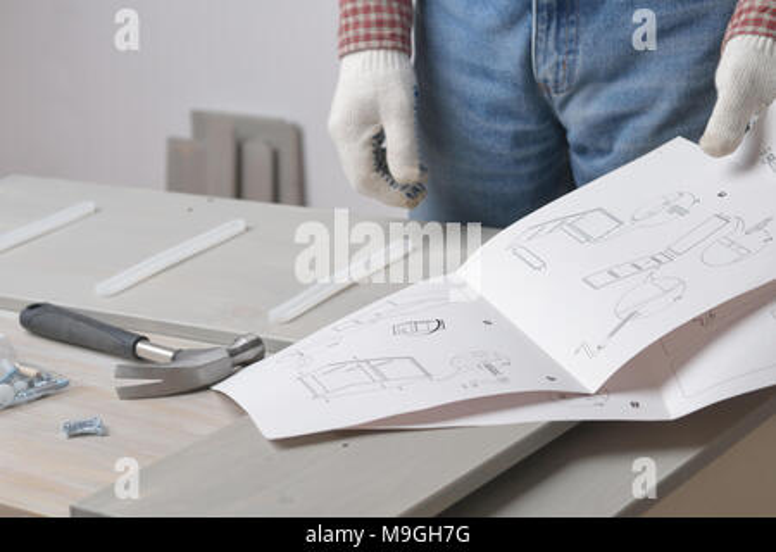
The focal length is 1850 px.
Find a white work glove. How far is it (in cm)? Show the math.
Position in the image: (378, 126)
Edges: (366, 50), (392, 206)
Span in the image = sqrt((392 - 366)**2 + (206 - 50)**2) = 158 px
True span ~ 17.2 cm
Depth = focal length * true span / span in the image = 1850 * 17.2 / 158 = 201.4 cm
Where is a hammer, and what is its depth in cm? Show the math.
Position in the image: (143, 349)
Edges: (19, 321), (259, 359)
Span in the image = sqrt((259 - 19)**2 + (359 - 321)**2) = 243 px
True span ~ 22.6 cm
Depth = focal length * true span / span in the image = 1850 * 22.6 / 243 = 172.1 cm
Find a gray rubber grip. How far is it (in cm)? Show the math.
Position in the image: (78, 330)
Edges: (19, 314), (133, 347)
Span in the image = sqrt((133 - 19)**2 + (347 - 314)**2) = 119 px
True span ~ 11.4 cm
Depth = focal length * true span / span in the image = 1850 * 11.4 / 119 = 177.2 cm
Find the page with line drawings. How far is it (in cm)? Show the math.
Position in the image: (395, 364)
Edges: (216, 388), (537, 347)
Span in the image = sqrt((537 - 216)**2 + (388 - 347)**2) = 324 px
True span ~ 28.5 cm
Depth = focal length * true span / span in the image = 1850 * 28.5 / 324 = 162.7 cm
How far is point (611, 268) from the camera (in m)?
1.708
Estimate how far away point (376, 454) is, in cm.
151.5
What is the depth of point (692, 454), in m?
1.547
